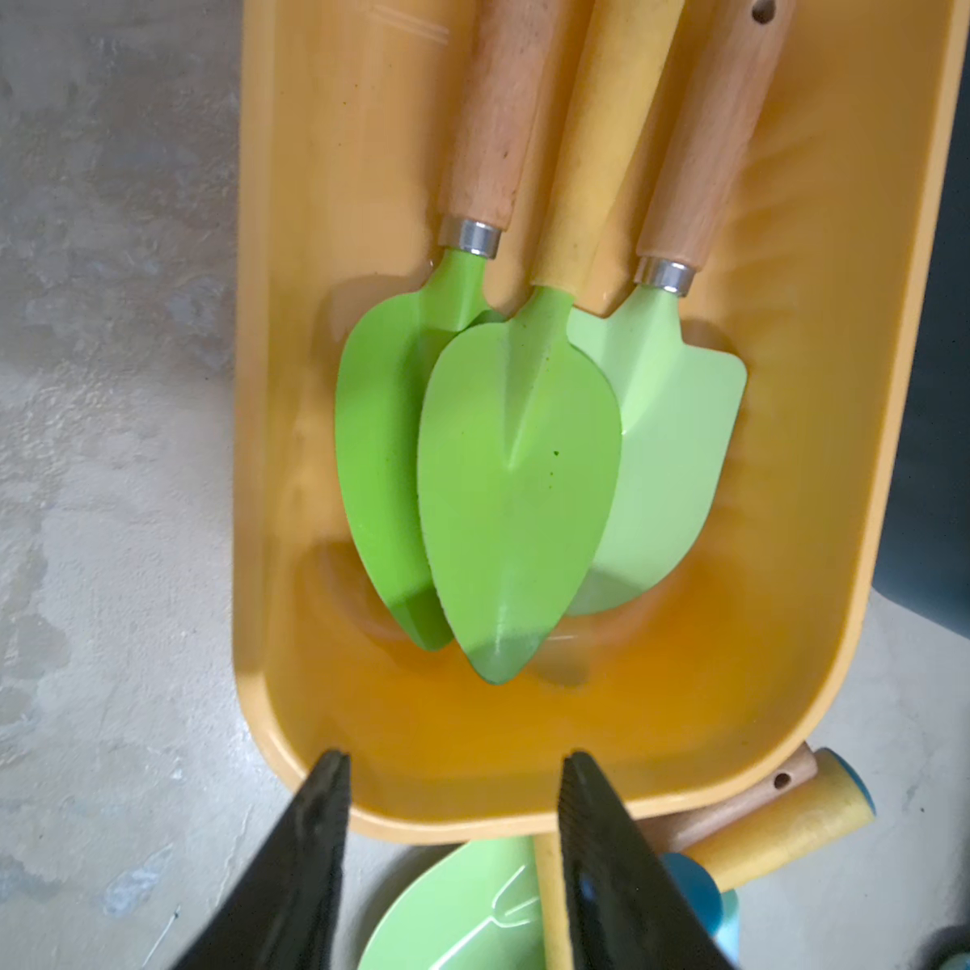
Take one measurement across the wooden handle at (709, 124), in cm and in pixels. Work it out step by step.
Real size ≈ 2.1 cm
Edges: (679, 114), (750, 138)
Size in pixels = √((750 − 679)² + (138 − 114)²) = 75 px
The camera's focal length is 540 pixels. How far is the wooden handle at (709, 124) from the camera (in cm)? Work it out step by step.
Distance = focal length × real size ÷ size in pixels = 540 × 2.1 ÷ 75 = 15.1 cm
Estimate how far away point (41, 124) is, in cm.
14.3
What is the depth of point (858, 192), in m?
0.146
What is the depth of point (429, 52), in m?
0.152
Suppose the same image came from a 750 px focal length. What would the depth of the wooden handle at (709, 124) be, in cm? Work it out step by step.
Distance = focal length × real size ÷ size in pixels = 750 × 2.1 ÷ 75 = 21.0 cm
